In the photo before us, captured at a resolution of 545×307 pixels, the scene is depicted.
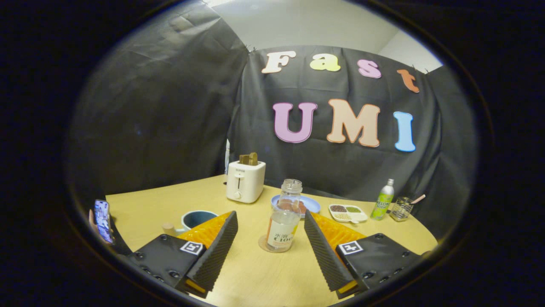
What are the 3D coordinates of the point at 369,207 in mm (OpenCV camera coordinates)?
(459, 268, 529)

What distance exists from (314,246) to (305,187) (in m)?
0.823

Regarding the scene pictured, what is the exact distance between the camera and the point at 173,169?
2.107ft

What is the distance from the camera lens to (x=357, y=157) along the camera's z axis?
0.749 meters

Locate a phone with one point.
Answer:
(102, 221)

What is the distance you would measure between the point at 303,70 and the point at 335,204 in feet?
3.680

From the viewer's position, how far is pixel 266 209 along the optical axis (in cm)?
49.4

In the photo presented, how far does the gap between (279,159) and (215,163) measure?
49.9cm

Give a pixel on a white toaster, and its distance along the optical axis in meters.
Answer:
(245, 181), 0.521 meters

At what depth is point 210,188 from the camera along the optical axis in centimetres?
60.4

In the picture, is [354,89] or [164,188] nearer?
[164,188]

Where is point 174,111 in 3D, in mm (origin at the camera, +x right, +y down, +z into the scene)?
(-560, -300, 585)

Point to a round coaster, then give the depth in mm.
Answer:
(265,247), 272 mm

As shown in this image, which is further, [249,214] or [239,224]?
[249,214]

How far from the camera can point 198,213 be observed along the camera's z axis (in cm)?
24.6

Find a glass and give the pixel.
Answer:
[401, 209]

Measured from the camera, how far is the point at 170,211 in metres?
0.335

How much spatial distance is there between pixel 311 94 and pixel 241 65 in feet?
2.714

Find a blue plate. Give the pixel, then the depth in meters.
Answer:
(309,204), 0.539 meters

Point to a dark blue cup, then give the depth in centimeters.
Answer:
[196,218], 24.2 centimeters

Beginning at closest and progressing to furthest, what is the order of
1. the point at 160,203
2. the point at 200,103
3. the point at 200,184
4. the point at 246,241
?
1. the point at 246,241
2. the point at 160,203
3. the point at 200,184
4. the point at 200,103

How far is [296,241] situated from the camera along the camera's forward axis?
0.311 metres

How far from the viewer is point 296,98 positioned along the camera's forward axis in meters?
0.924
